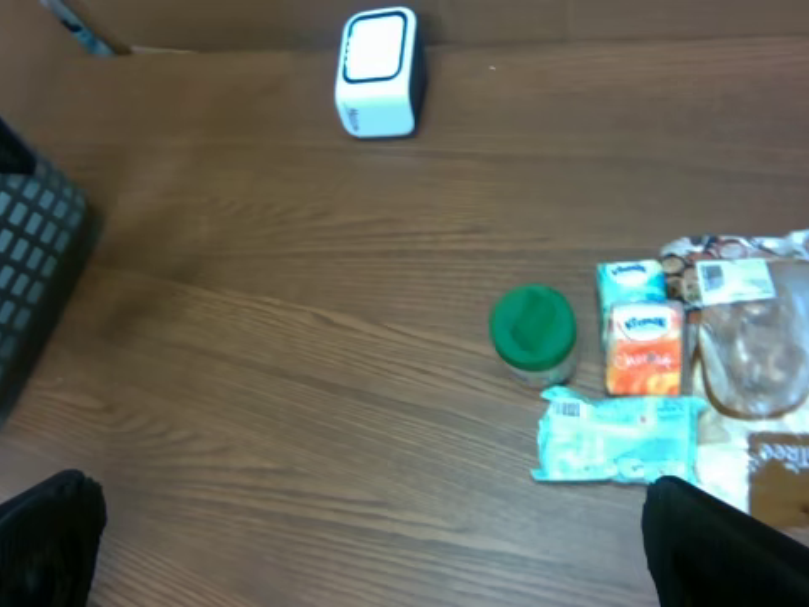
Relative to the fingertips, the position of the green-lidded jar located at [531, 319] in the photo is higher.
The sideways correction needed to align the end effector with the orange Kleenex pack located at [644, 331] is 0.20 m to the right.
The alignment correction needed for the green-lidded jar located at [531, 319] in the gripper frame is 0.11 m to the right and 0.12 m down.
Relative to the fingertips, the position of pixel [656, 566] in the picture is lower.
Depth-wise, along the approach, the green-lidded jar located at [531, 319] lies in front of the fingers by 0.31 m.
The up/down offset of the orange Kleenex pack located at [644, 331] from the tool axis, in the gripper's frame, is 0.12 m down.
